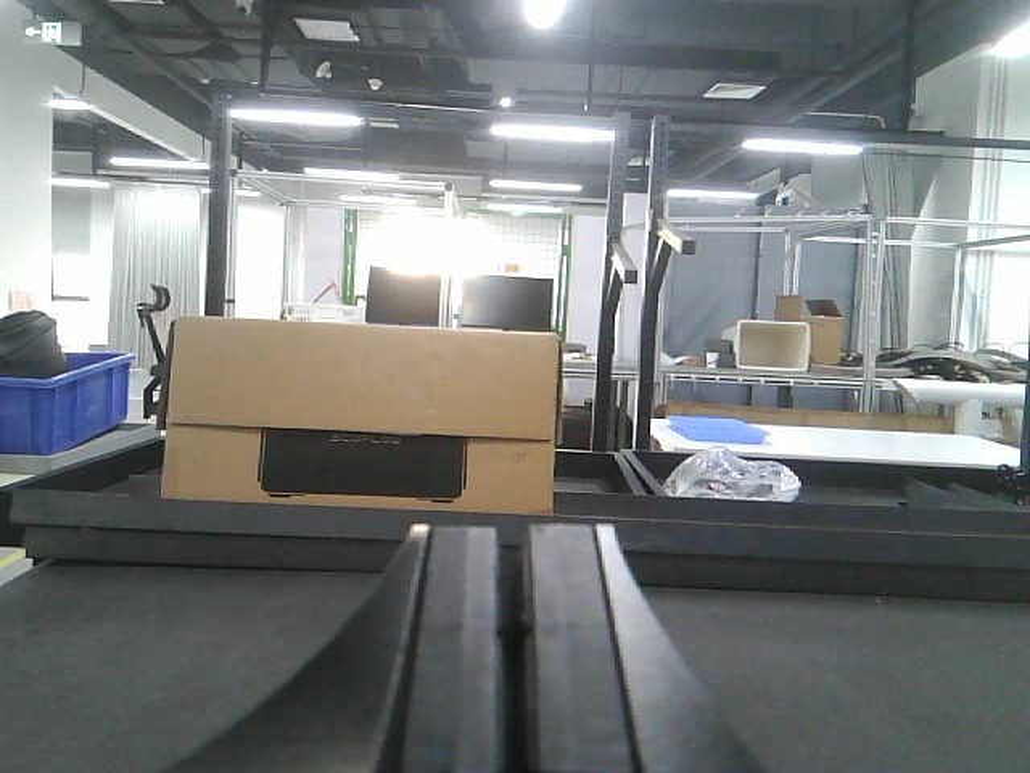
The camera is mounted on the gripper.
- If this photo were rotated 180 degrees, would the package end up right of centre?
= yes
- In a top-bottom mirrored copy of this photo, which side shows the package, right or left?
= left
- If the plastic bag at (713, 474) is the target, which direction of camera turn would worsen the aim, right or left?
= left
